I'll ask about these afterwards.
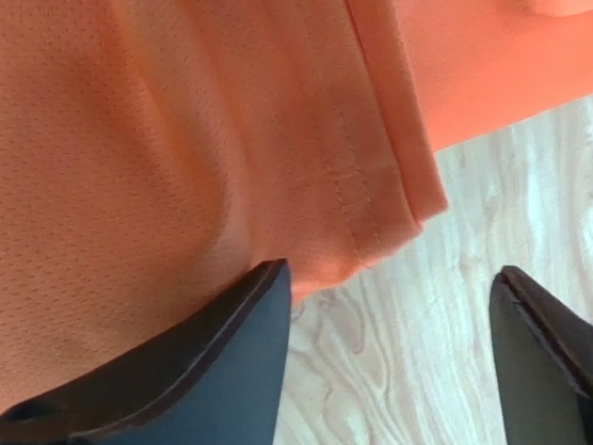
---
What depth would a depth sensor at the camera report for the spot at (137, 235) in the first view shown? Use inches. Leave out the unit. 6
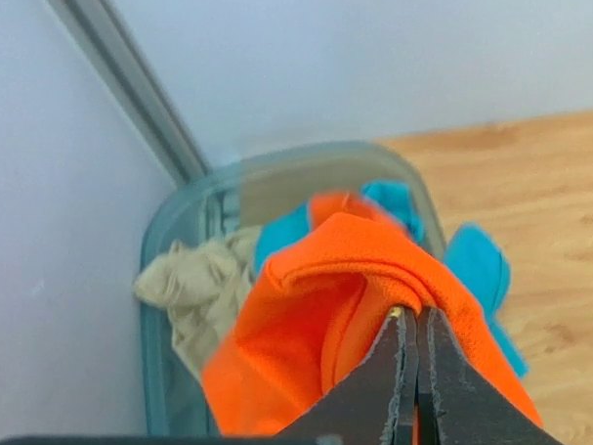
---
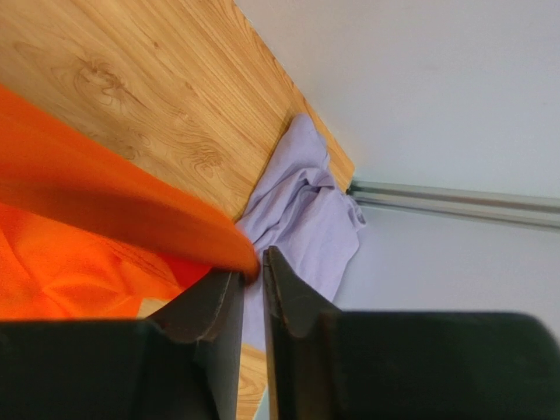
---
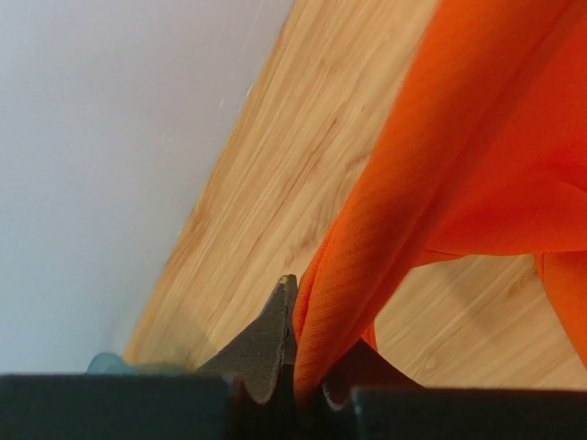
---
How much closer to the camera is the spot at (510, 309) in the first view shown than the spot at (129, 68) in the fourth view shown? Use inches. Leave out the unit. 9
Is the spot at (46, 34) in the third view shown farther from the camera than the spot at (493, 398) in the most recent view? Yes.
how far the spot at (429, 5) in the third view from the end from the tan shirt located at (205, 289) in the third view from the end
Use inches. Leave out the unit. 12
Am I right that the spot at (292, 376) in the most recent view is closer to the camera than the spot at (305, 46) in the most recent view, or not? Yes.
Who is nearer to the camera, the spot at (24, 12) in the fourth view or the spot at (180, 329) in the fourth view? spot at (24, 12) in the fourth view
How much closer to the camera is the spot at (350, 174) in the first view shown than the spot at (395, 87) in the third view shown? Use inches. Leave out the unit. 9
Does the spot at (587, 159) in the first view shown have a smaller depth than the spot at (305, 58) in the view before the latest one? Yes.
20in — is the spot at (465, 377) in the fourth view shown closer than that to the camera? Yes.
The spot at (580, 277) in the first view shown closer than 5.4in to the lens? No.
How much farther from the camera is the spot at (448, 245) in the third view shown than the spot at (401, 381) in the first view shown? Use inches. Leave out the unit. 10
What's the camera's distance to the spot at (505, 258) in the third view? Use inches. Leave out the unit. 19
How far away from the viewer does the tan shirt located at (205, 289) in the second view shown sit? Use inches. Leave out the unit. 22
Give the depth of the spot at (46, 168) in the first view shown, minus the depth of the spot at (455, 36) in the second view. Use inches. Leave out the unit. -16
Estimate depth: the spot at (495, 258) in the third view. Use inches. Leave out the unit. 19
